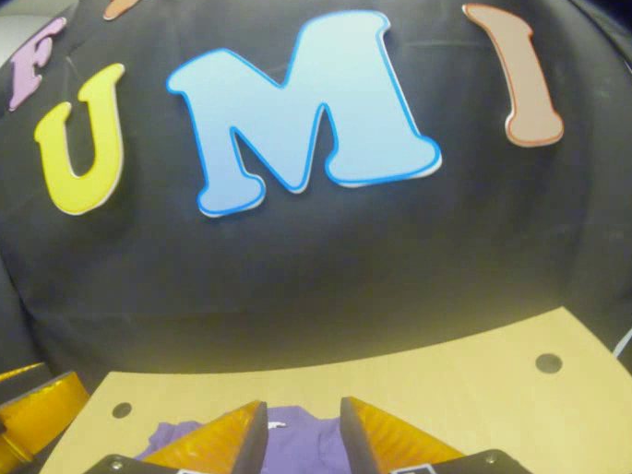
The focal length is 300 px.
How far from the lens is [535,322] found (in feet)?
1.265

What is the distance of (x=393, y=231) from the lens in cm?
37.0

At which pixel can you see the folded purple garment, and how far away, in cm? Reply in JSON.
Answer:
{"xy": [304, 472], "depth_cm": 22.2}

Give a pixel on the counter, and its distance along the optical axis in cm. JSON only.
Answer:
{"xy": [493, 408], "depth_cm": 26.2}

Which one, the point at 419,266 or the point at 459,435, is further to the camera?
the point at 419,266

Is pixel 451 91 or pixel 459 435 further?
pixel 451 91

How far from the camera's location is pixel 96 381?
487 millimetres

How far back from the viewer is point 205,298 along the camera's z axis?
412 mm

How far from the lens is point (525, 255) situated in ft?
1.270

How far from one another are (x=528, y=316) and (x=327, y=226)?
15.94 inches

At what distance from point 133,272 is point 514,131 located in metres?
0.616

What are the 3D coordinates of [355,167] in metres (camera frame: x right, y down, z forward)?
(0.047, -0.093, 0.339)

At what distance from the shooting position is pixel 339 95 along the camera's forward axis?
0.313 meters

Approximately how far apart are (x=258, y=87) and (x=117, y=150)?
216 millimetres

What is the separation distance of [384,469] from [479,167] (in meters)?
0.389

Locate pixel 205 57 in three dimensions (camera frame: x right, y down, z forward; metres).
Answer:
(-0.134, -0.265, 0.295)

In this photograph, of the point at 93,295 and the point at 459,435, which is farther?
the point at 93,295

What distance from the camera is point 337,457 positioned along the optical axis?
238 mm

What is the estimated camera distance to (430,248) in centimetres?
37.9
